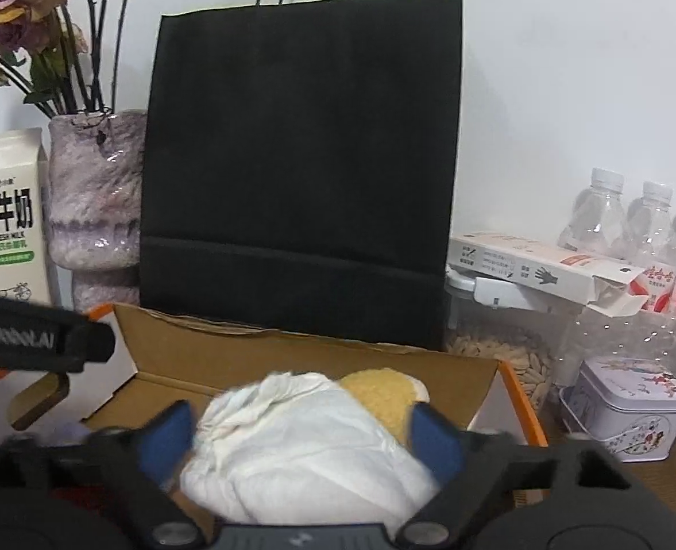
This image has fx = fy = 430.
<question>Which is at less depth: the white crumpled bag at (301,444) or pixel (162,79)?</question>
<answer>the white crumpled bag at (301,444)</answer>
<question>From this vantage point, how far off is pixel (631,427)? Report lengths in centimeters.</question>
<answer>26.7 centimeters</answer>
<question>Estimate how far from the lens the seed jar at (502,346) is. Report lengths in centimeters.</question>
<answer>31.7 centimeters</answer>
